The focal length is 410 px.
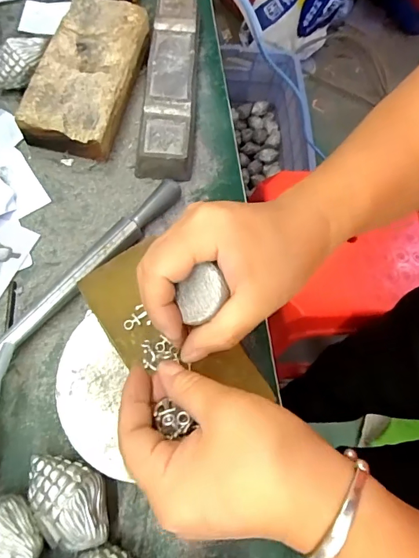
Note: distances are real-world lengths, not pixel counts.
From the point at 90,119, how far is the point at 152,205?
10.9cm

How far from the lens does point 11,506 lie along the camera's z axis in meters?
0.271

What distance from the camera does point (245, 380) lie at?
0.287m

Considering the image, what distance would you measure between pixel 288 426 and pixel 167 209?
0.253m

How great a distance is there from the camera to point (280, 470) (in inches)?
7.01

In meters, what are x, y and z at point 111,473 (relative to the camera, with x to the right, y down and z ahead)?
(-0.066, 0.129, 0.284)

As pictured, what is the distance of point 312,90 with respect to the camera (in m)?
1.406

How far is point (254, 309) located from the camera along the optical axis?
22.1 centimetres

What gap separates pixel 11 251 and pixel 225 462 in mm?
286

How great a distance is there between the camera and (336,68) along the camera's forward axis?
1418mm

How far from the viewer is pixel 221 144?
431 mm

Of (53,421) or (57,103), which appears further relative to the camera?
(57,103)

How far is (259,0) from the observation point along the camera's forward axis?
1319 mm

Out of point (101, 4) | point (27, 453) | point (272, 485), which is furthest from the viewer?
point (101, 4)

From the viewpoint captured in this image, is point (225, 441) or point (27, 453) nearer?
point (225, 441)

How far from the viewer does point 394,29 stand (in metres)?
1.435

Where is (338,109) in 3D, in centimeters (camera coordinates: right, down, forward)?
(43.1, -57.3, 136.8)

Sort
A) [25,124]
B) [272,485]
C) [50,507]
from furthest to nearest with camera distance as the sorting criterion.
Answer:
[25,124], [50,507], [272,485]

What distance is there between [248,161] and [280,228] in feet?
3.580

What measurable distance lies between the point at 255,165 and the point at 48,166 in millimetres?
916

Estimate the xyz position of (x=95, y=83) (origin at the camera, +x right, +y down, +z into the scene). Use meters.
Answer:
(-0.114, -0.196, 0.395)

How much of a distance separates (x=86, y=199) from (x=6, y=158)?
9.4cm

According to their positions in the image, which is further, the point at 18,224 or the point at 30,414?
the point at 18,224
